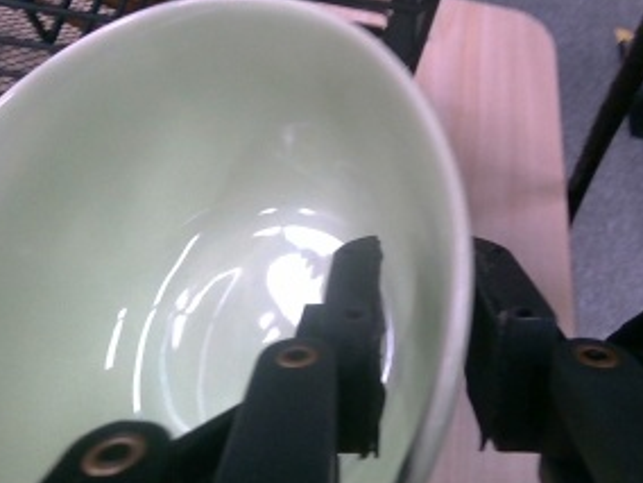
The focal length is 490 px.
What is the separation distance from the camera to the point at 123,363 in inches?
6.61

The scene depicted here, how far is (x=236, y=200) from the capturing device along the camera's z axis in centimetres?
17.6

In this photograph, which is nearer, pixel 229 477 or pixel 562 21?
pixel 229 477

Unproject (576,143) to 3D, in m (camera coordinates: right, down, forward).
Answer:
(0.568, -0.218, 1.043)

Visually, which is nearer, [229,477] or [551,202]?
[229,477]

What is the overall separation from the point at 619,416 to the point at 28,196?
0.136 meters

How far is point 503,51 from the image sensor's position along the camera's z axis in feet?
0.891

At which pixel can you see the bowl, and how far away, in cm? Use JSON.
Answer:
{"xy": [175, 236], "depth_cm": 17.6}

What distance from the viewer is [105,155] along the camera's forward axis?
149 mm

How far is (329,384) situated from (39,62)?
239mm

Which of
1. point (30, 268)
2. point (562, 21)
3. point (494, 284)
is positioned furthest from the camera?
point (562, 21)

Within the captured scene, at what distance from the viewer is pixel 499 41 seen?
0.899 ft

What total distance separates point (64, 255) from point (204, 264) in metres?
0.044

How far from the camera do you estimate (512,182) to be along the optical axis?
0.237 meters

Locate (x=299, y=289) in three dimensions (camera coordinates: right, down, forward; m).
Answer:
(-0.007, 0.017, 0.173)

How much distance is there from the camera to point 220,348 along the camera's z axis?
17.4 cm

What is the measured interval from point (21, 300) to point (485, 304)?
0.117m

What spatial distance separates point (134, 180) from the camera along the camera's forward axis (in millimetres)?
162
